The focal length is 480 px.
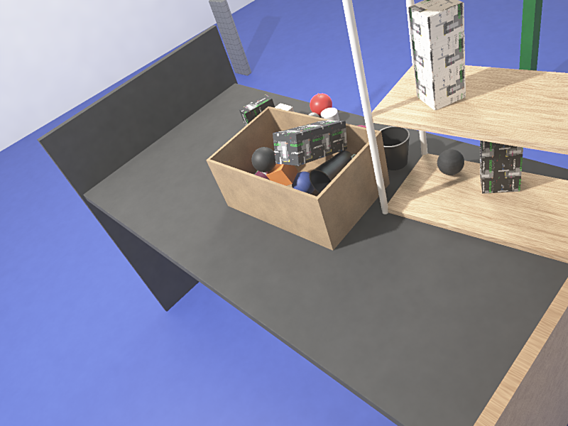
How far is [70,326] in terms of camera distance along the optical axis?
7.217ft

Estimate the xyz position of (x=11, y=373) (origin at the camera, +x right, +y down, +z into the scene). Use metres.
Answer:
(-1.181, 0.696, 2.095)

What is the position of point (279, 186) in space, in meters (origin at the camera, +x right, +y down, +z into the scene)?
(-0.011, -0.062, 1.125)

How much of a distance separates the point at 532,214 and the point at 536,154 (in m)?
1.293

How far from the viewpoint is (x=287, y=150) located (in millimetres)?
1119

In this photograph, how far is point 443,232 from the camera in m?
1.115

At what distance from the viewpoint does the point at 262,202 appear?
1.240m

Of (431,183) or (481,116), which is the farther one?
(431,183)

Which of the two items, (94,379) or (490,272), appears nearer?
(490,272)

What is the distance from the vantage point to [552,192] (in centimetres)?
109.4

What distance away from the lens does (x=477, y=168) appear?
1.212 meters

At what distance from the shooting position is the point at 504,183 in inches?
43.83

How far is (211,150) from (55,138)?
489mm

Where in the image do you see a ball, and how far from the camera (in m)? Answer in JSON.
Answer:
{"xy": [303, 182], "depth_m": 1.287}

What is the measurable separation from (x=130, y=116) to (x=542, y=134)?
51.46 inches

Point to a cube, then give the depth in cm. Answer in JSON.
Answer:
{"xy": [282, 174], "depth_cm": 127.0}

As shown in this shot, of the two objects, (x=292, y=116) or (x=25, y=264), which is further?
(x=25, y=264)

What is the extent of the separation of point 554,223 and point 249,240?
2.333 feet

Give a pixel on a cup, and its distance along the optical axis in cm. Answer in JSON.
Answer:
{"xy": [397, 152], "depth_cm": 126.0}

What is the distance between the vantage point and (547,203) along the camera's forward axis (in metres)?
1.075
